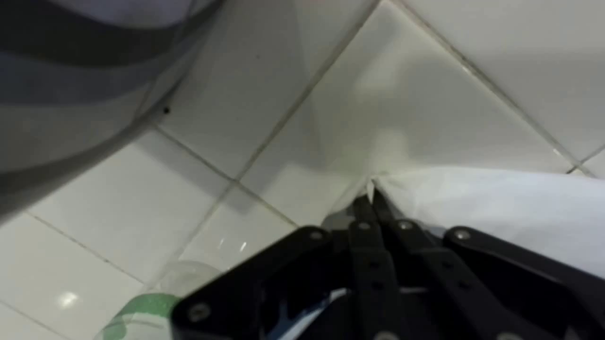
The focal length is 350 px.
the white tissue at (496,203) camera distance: 6.2 inches
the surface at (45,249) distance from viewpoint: 8.9 inches
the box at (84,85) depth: 3.4 inches
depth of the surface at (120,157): 7.3 inches
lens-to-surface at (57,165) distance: 4.0 inches
